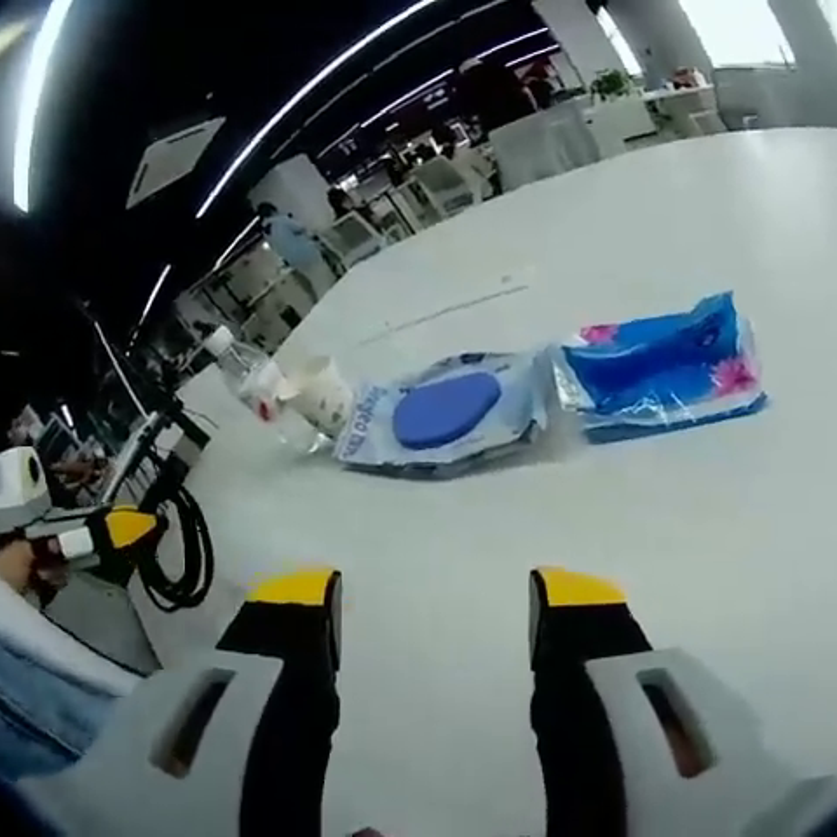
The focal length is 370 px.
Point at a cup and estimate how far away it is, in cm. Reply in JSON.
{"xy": [316, 391], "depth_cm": 34.2}
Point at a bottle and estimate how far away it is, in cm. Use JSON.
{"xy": [255, 379], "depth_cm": 36.1}
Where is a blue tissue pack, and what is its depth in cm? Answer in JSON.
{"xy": [665, 374], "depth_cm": 20.5}
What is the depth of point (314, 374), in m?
0.374
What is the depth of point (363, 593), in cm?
23.3
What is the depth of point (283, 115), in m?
3.220
